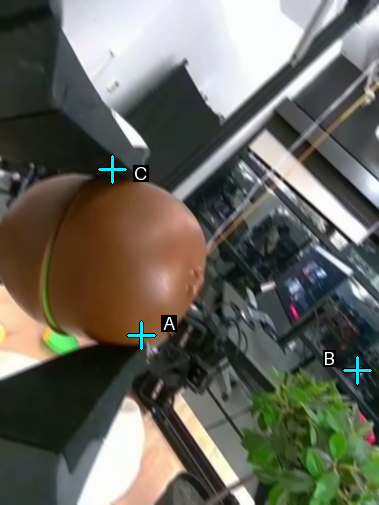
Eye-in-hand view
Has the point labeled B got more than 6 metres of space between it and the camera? No
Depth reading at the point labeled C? ~0.09 metres
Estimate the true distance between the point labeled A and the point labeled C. ~0.05 metres
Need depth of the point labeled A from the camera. ~0.10 metres
